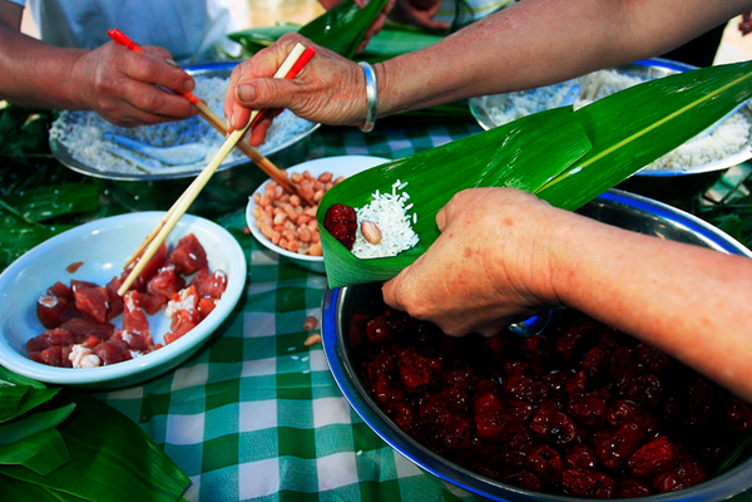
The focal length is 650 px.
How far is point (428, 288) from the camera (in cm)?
42.7
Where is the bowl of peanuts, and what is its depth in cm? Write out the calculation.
Location: (296, 213)
Edge pixels: (266, 246), (345, 156)
Size in pixels = √((345 − 266)² + (246 − 156)²) = 120 px
Actual size ≈ 11.5 cm
Depth = focal length × actual size / size in pixels = 650 × 11.5 / 120 = 62.3 cm
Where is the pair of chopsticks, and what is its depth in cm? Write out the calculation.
Location: (206, 175)
Edge pixels: (118, 293), (303, 47)
Size in pixels = √((303 − 118)² + (293 − 47)²) = 308 px
Actual size ≈ 26.2 cm
Depth = focal length × actual size / size in pixels = 650 × 26.2 / 308 = 55.3 cm
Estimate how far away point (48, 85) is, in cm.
66.0
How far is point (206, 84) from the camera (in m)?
0.805
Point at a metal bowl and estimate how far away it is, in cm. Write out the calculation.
Location: (176, 182)
Edge pixels: (60, 162), (306, 152)
Size in pixels = √((306 − 60)² + (162 − 152)²) = 246 px
Actual size ≈ 25.1 cm
Depth = focal length × actual size / size in pixels = 650 × 25.1 / 246 = 66.3 cm
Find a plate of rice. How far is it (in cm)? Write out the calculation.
Location: (196, 129)
Edge pixels: (53, 152), (316, 124)
Size in pixels = √((316 − 53)² + (152 − 124)²) = 264 px
Actual size ≈ 29.7 cm
Depth = focal length × actual size / size in pixels = 650 × 29.7 / 264 = 73.1 cm
